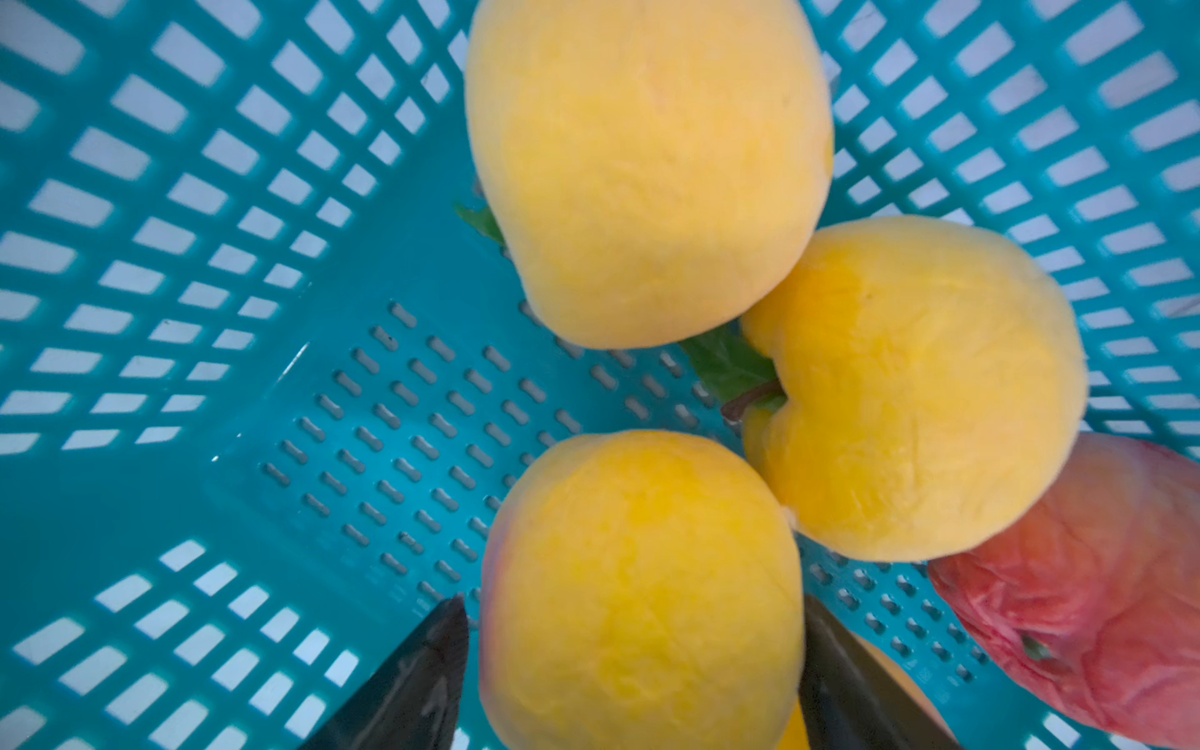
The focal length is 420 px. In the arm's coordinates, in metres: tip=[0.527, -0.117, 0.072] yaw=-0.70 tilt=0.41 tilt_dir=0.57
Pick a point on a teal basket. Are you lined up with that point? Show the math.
Teal basket: at (289, 384)
Spot straight below the gripper: (620, 615)
Error right in the image ≈ -0.096 m
Error up in the image ≈ 0.046 m
Image right, in the arm's axes = (cos(yaw), sin(yaw)) = (cos(-0.70), sin(-0.70)) = (0.765, -0.644)
Image up, in the arm's axes = (-sin(yaw), cos(yaw)) = (0.644, 0.765)
Move = error right * image right + error up * image up = -0.096 * (0.765, -0.644) + 0.046 * (0.644, 0.765) = (-0.044, 0.097) m
Target = tip + move = (0.527, -0.117) + (-0.044, 0.097) = (0.483, -0.020) m
Distance to move = sqrt((-0.044)^2 + 0.097^2) = 0.107 m
Lined up (within 0.02 m)? 0.107 >= 0.02, so no
